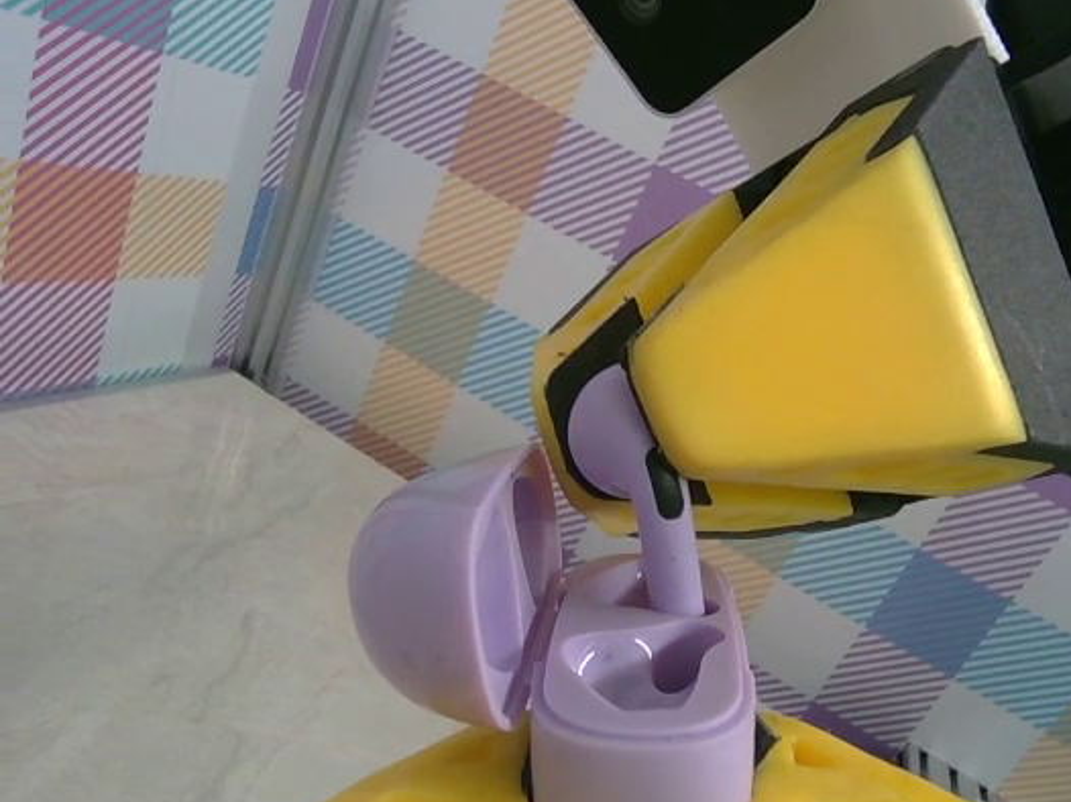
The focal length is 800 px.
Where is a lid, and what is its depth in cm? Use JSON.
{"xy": [455, 566], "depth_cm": 6.6}
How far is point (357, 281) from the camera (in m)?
0.78
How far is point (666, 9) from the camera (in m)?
0.14
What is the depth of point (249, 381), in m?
0.75
